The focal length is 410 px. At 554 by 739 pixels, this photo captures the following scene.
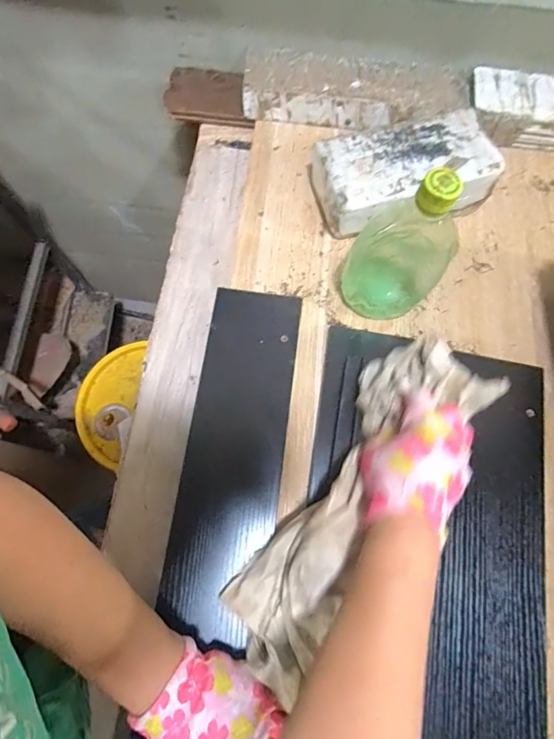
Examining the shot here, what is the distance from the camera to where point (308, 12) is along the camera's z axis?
502mm

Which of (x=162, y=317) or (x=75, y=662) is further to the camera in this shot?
(x=162, y=317)

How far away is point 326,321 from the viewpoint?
0.47 m

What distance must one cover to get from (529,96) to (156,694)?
739 mm

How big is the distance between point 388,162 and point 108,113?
1.535ft

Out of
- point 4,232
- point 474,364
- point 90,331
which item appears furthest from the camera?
point 90,331

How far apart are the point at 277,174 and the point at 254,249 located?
0.11 meters

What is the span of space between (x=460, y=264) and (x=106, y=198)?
71.8cm

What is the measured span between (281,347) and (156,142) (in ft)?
1.60

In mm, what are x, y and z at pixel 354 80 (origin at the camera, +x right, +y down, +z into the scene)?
(98, -365, 517)

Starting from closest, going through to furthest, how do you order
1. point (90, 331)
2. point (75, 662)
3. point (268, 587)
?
point (75, 662) < point (268, 587) < point (90, 331)

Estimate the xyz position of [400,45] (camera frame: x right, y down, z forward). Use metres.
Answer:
(0.154, -0.406, 0.514)

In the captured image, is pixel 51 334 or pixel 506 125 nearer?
pixel 506 125

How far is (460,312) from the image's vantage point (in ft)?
1.59

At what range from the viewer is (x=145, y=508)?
1.376 ft

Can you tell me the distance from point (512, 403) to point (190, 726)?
0.40 meters

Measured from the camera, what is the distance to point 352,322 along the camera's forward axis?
0.47 meters

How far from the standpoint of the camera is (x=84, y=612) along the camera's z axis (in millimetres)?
294

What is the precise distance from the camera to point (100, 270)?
1.08 m

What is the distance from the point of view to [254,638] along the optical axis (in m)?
0.35

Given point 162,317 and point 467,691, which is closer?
point 467,691

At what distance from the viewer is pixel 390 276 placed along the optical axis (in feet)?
1.38

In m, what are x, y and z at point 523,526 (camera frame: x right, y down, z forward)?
(0.233, 0.149, 0.388)
